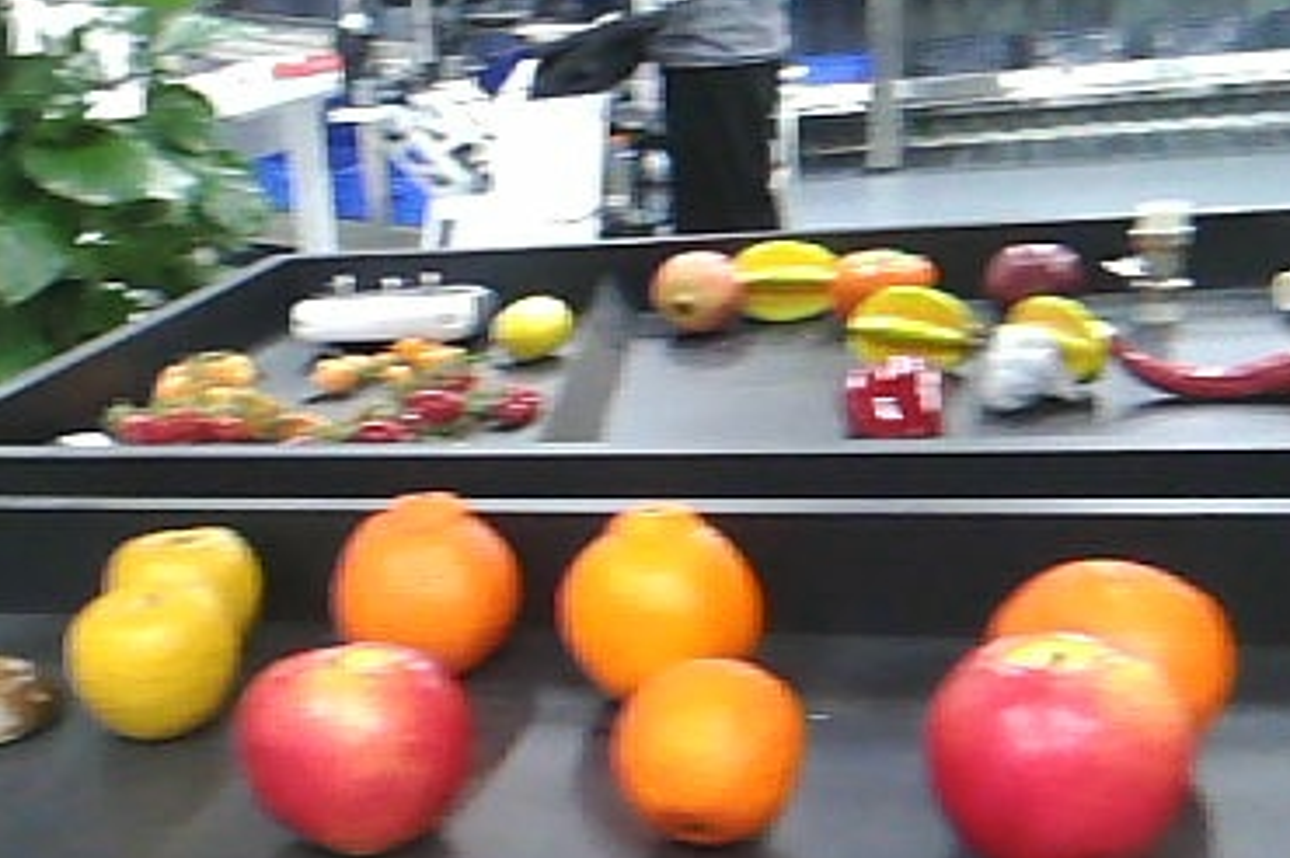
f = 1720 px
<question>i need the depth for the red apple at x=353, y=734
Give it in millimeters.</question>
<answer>704 mm</answer>
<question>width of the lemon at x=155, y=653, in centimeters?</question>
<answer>8.4 cm</answer>
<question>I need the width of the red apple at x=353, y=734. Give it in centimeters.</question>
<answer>9.8 cm</answer>
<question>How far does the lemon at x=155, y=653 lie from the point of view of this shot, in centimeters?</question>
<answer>84.8 cm</answer>
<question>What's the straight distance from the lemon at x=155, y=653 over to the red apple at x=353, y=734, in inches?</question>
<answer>7.2 in</answer>
